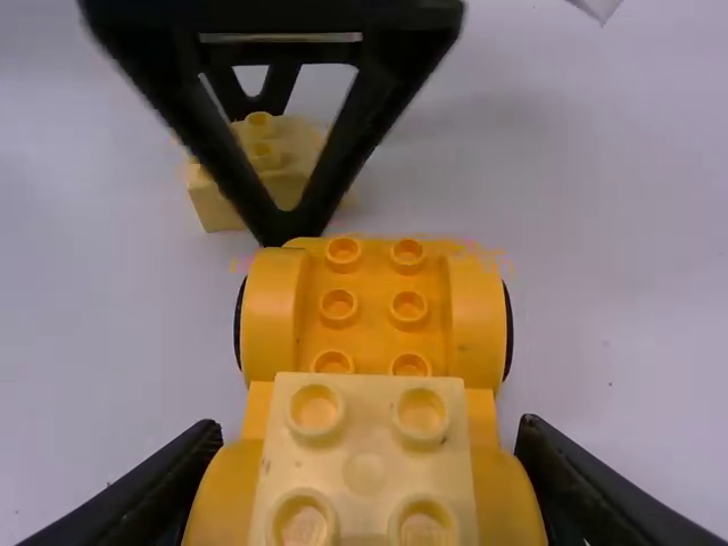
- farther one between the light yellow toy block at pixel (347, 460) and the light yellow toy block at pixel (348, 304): The light yellow toy block at pixel (348, 304).
